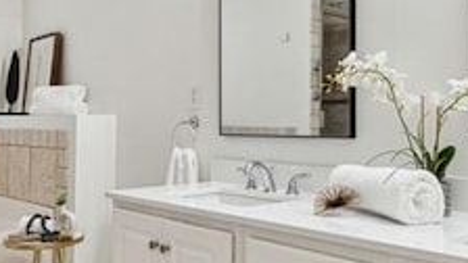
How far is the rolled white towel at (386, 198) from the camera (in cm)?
165.8
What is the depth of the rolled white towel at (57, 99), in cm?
338.9
